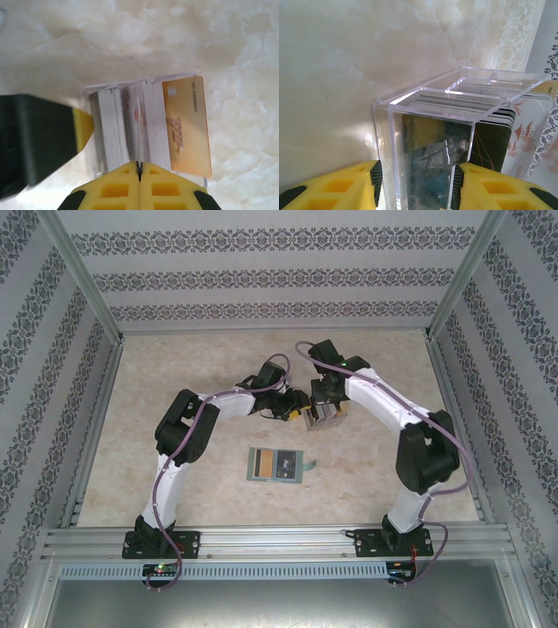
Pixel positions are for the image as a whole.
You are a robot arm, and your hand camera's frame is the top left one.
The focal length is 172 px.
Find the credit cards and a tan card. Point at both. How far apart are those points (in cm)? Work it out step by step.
Credit cards: at (111, 126), depth ≈ 14.7 cm
Tan card: at (187, 126), depth ≈ 14.7 cm
Gap across the image ≈ 6.5 cm
Depth gap = 14.7 - 14.7 = 0.0 cm
Distance = sqrt(gap across the image^2 + depth gap^2) = sqrt(6.5^2 + 0.0^2) = 6.5 cm
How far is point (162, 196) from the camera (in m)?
0.060
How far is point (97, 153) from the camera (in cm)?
20.5
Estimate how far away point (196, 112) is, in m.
0.142
